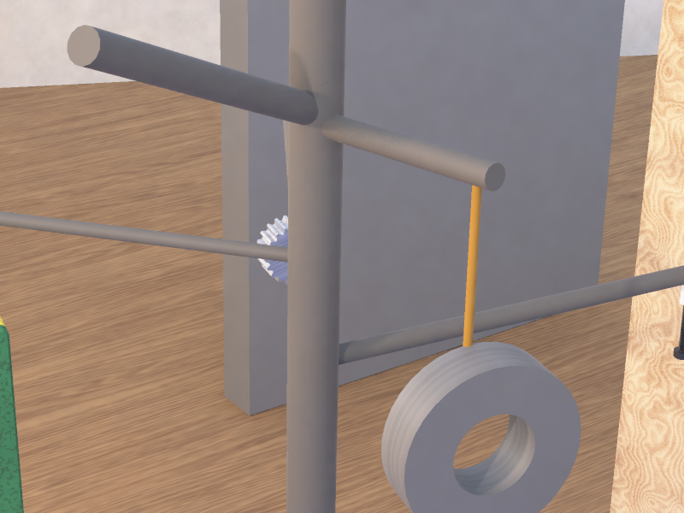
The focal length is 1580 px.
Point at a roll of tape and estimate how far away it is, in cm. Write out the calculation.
Position in the image: (460, 406)
Edges: (384, 427), (580, 427)
Span in the image = 580 - 384 = 196 px
Real span ~ 7.0 cm
Depth = focal length * real span / span in the image = 1580 * 7.0 / 196 = 56.4 cm
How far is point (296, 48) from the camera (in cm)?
56.6
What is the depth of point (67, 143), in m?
3.452
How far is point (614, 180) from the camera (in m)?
3.310
